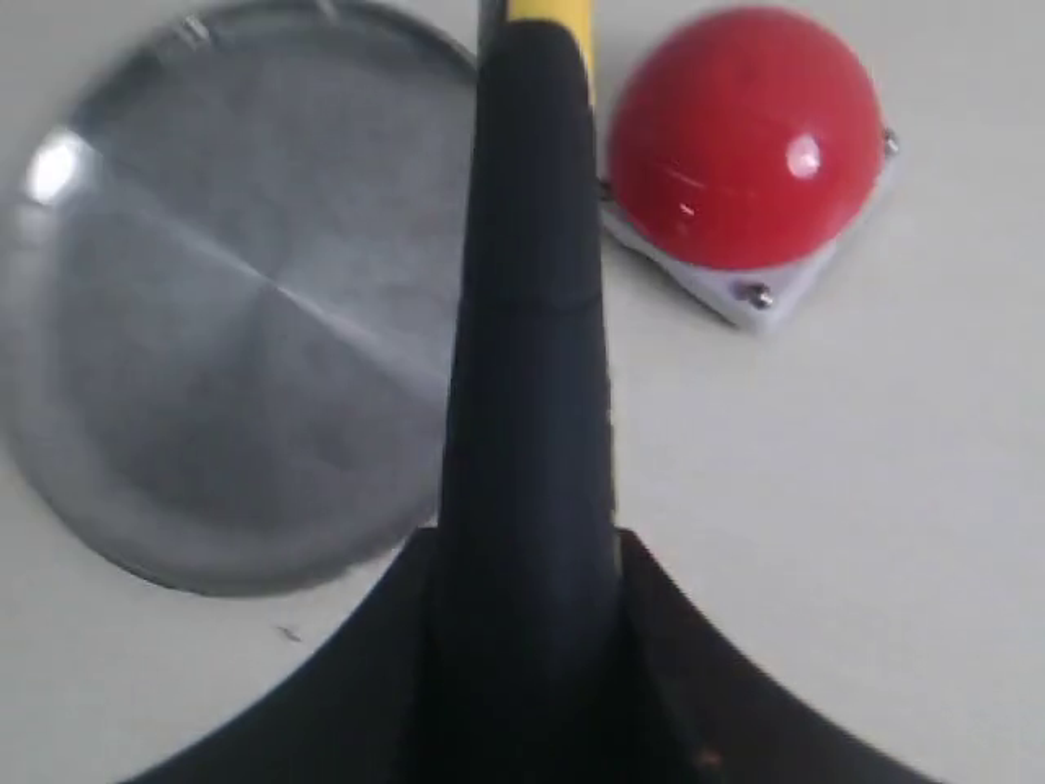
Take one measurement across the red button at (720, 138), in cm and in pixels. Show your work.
True span ≈ 8.5 cm
Endpoints: (611, 138), (882, 138)
Span in the image = 882 - 611 = 271 px
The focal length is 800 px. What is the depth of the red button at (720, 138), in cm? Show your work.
Distance = focal length * true span / span in the image = 800 * 8.5 / 271 = 25.1 cm
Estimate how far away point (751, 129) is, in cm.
24.1
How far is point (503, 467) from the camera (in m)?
0.087
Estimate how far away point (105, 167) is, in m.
0.380
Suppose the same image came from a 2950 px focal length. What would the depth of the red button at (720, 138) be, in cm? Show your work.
Distance = focal length * true span / span in the image = 2950 * 8.5 / 271 = 92.5 cm
